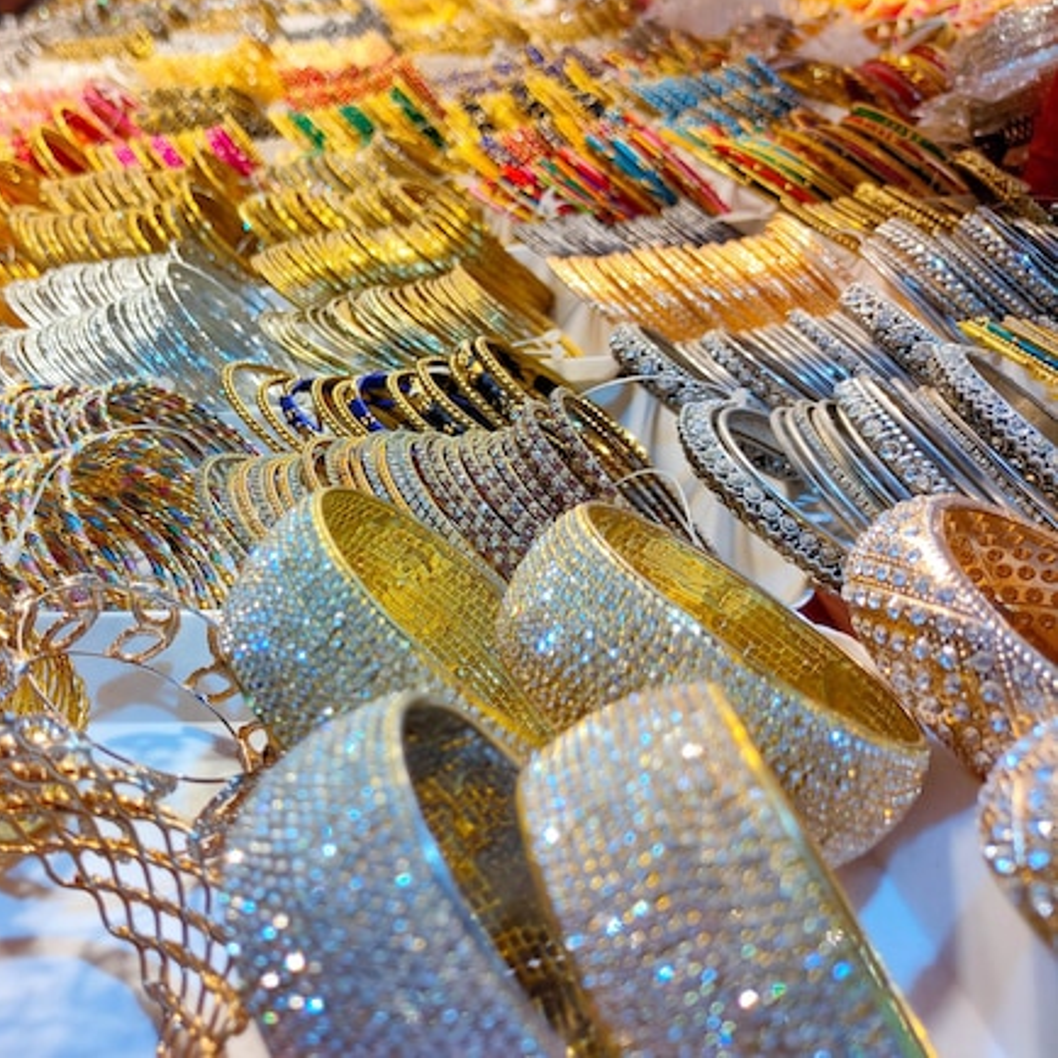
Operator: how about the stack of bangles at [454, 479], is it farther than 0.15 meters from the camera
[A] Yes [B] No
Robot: [A] Yes
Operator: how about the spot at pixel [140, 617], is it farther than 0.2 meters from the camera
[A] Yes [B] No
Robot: [A] Yes
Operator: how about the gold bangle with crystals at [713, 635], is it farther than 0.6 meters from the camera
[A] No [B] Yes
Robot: [A] No
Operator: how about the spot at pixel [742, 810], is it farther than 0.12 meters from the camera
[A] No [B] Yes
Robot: [B] Yes
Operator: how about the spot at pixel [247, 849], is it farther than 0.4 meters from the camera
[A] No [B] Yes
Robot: [A] No
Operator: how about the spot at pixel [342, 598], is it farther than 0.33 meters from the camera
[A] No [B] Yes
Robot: [A] No
